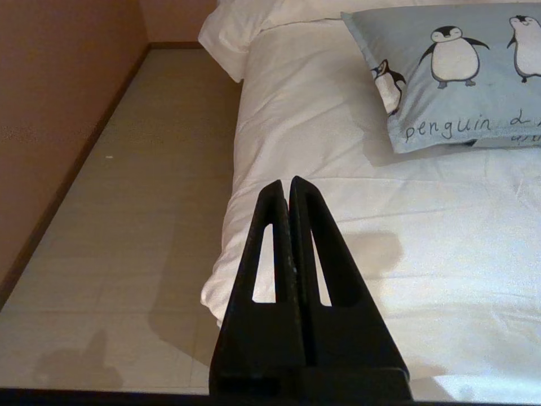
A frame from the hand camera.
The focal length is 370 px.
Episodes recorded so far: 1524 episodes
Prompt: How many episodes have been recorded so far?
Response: 1524 episodes

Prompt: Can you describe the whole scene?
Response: A black gripper points forward over the edge of a bed with white bedding. A blue-grey pillow with cartoon penguins and lettering lies at the upper right, near a white pillow. To the left is a strip of pale floor beside a reddish-brown wall with a dark baseboard.

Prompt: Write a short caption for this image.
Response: Gripper above a white bed with a printed cushion

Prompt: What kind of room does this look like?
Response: A bedroom

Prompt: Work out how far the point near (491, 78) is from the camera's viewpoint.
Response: about 50.3 centimeters

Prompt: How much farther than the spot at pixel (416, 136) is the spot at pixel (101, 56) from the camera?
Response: about 113.5 centimeters

